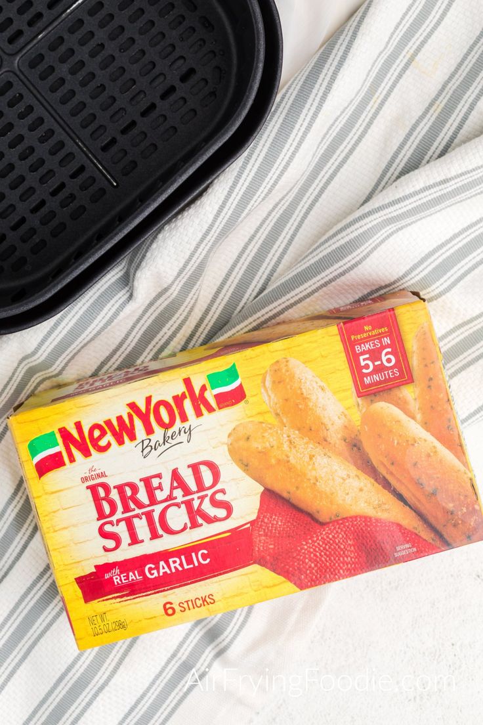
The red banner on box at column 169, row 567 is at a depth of 49 centimeters.
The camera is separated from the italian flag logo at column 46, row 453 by 48 centimeters.
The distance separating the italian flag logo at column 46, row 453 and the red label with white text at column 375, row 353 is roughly 18 centimeters.
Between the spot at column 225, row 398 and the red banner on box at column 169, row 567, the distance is 9 centimeters.
